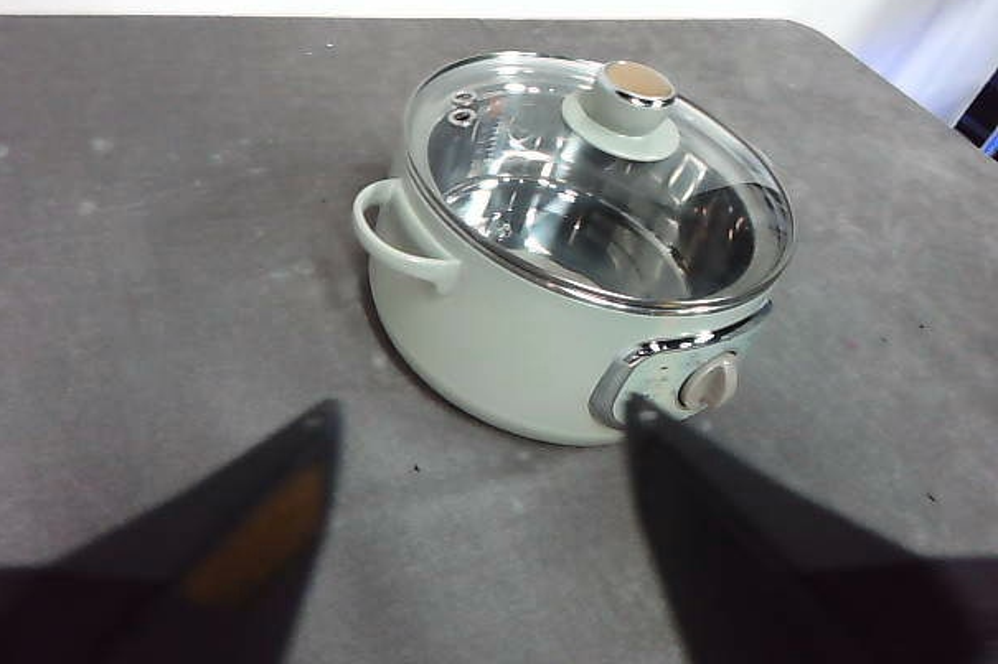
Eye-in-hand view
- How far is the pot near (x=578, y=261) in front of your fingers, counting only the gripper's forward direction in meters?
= 0.392
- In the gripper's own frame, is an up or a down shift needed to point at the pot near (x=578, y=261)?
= down
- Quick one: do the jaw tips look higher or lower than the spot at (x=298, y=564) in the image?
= higher
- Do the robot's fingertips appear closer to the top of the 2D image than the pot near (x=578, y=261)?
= no
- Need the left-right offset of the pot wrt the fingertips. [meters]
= right: 0.069
